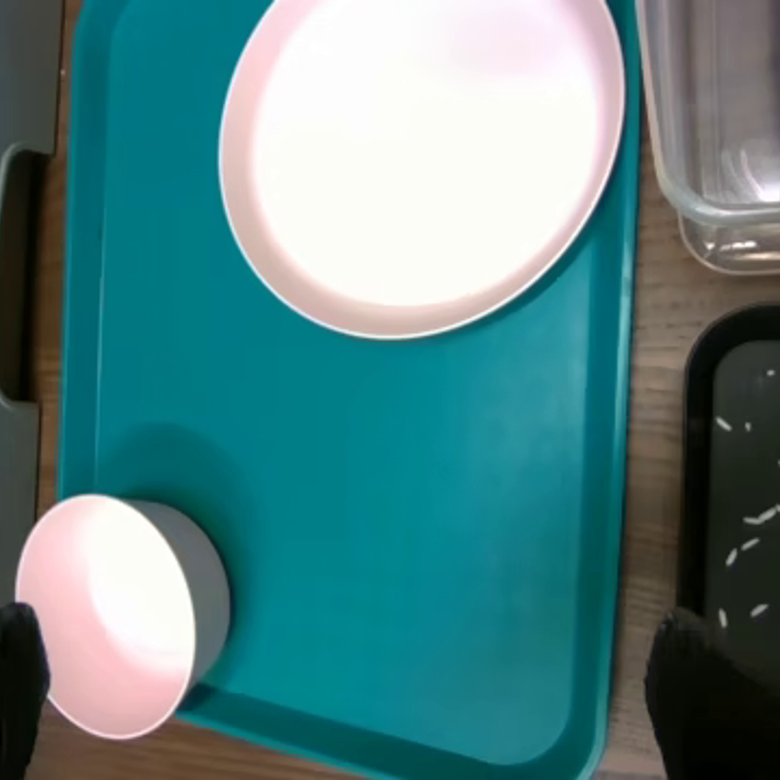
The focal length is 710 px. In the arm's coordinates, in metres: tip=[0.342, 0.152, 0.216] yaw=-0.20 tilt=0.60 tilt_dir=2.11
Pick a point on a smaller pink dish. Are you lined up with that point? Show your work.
Smaller pink dish: pixel (120, 573)
Where the gripper would land if it went straight down: (565, 471)
Error right in the picture ~ -0.235 m
Error up in the picture ~ -0.069 m
Picture right, in the arm's axes = (cos(yaw), sin(yaw)) = (cos(-0.20), sin(-0.20)) = (0.980, -0.199)
Picture up, in the arm's axes = (-sin(yaw), cos(yaw)) = (0.199, 0.980)
Move = error right * picture right + error up * picture up = -0.235 * (0.980, -0.199) + (-0.069) * (0.199, 0.980) = (-0.244, -0.021) m
Goal = tip + move = (0.342, 0.152) + (-0.244, -0.021) = (0.098, 0.131) m
Distance to move = sqrt((-0.244)**2 + (-0.021)**2) = 0.245 m
Lined up (within 0.02 m)? 0.245 >= 0.02, so no
